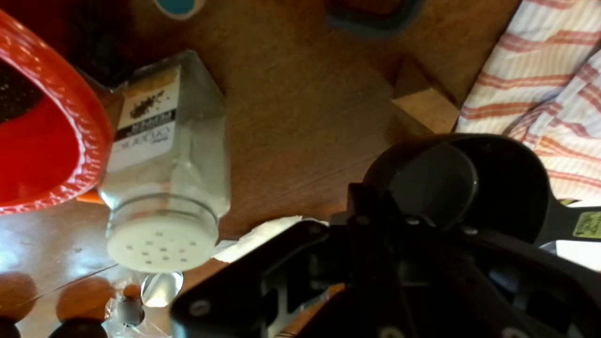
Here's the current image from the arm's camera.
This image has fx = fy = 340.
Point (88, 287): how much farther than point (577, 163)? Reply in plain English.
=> From the camera, point (88, 287) is more distant than point (577, 163) by 76 millimeters.
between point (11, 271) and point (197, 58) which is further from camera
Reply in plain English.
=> Measured from the camera, the farther of point (11, 271) and point (197, 58) is point (11, 271).
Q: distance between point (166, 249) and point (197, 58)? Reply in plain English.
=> In the real scene, point (166, 249) and point (197, 58) are separated by 107 millimeters, point to point.
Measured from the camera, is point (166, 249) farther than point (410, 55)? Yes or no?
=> no
